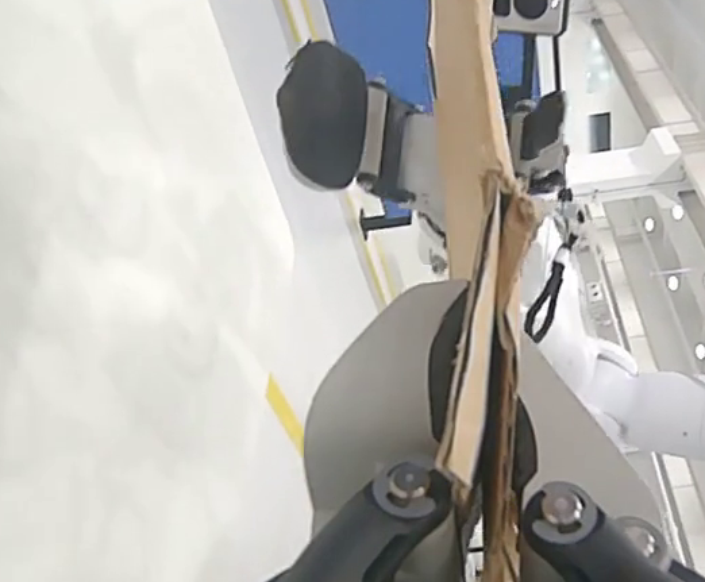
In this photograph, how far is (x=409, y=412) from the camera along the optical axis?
10.9 centimetres

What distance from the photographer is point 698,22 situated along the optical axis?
19.675 feet

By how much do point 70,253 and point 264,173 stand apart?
12.49 inches

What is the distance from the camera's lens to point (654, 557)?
7.8 cm

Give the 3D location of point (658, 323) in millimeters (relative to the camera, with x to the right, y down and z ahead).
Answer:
(2931, 296, 5853)

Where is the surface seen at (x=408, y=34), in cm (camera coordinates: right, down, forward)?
(25.7, -117.3, 304.9)

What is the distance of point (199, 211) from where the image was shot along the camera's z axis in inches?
19.95

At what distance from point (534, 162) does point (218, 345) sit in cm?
29.7

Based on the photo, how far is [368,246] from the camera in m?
3.71

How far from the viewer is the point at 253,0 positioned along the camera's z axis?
8.444 ft

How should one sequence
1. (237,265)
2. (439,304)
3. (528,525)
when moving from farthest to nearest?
(237,265), (439,304), (528,525)

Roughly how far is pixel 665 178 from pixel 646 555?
6913 millimetres

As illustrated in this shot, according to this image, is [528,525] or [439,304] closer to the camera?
[528,525]

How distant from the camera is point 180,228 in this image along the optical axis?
474 mm

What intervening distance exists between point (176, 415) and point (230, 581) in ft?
0.43

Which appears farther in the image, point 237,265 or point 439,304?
point 237,265

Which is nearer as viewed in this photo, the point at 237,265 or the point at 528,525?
the point at 528,525

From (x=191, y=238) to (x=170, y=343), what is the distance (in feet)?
0.28

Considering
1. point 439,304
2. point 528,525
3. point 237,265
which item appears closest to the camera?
point 528,525

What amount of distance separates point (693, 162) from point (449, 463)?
6.81 metres

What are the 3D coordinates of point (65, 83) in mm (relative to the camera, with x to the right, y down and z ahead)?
(-146, -107, 374)

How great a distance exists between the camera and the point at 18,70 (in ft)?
1.11

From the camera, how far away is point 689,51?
614.0 cm
